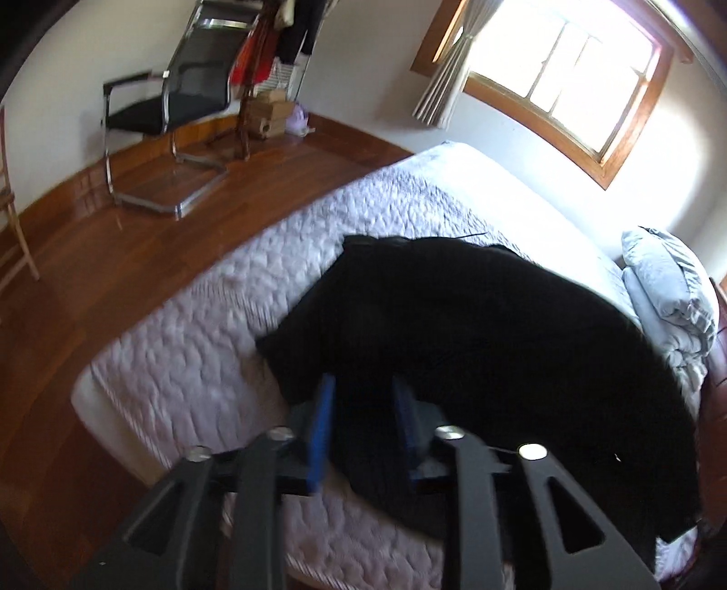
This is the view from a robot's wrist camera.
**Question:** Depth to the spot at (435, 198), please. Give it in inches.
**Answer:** 24.3 in

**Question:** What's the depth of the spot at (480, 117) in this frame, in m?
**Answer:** 1.457 m

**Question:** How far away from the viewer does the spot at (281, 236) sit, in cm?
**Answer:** 34.9 cm

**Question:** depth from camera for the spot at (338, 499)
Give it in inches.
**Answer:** 7.4 in

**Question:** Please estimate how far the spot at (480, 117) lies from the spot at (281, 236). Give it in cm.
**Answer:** 187.2 cm

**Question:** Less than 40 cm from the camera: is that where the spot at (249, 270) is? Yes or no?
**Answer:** Yes

